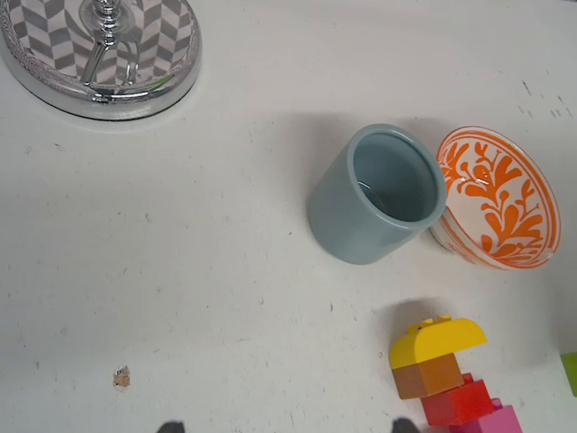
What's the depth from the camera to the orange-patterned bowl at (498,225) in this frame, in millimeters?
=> 366 millimeters.
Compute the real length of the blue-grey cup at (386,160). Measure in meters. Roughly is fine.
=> About 0.10 meters, I think.
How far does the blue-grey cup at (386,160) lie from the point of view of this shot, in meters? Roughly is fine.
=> 0.31 meters, roughly.
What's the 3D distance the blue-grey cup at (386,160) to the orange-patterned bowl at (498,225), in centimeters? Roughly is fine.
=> Looks like 13 centimeters.
